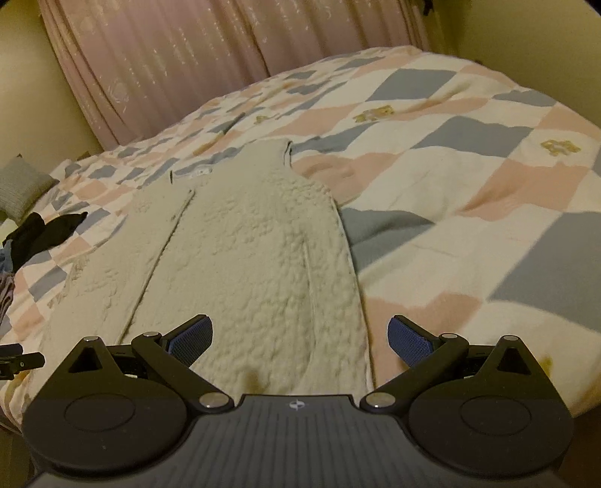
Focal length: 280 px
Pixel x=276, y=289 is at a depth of 205 mm.
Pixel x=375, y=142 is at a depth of 395 mm.
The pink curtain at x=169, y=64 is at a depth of 1468 mm.
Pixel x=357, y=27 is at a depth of 1379 mm.
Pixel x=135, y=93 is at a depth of 1564 mm.
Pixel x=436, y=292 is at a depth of 183 mm.
